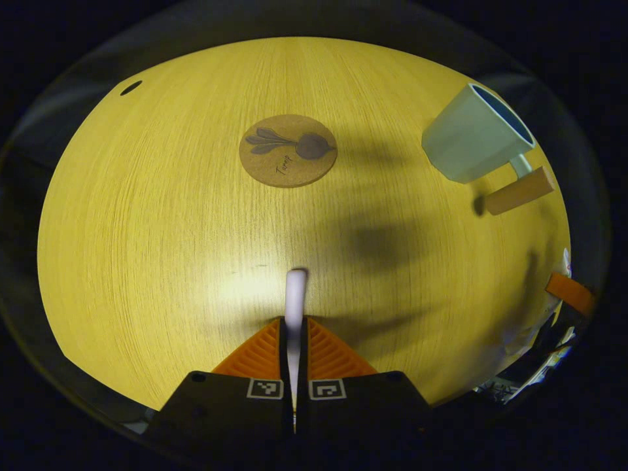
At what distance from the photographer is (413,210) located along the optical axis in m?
0.150

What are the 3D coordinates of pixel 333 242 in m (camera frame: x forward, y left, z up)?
(0.142, -0.013, -0.005)

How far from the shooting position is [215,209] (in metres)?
0.137

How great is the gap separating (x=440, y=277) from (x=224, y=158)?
0.664 ft

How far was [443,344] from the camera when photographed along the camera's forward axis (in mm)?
142

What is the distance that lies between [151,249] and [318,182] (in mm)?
143

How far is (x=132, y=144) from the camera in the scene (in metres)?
0.134

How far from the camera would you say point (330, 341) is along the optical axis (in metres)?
0.104

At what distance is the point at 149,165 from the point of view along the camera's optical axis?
13.5 centimetres

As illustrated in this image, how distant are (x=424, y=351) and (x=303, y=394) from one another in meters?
0.138

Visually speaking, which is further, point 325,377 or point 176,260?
point 176,260

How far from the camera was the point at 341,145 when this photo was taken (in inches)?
5.94

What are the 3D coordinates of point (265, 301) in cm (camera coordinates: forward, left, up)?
(13.3, 3.2, -5.1)

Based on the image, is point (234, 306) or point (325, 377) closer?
point (325, 377)

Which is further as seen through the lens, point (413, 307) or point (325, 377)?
point (413, 307)

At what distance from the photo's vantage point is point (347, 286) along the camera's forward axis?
13.9 centimetres

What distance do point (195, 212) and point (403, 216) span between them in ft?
0.512

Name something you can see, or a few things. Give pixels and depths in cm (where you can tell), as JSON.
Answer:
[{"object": "thin white toothbrush", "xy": [294, 294], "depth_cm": 12.6}, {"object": "yellow wooden table", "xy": [152, 229], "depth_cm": 13.0}, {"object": "pale green cup", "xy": [476, 134]}, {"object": "wooden handle", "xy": [522, 190]}, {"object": "round cork coaster", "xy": [288, 150]}]
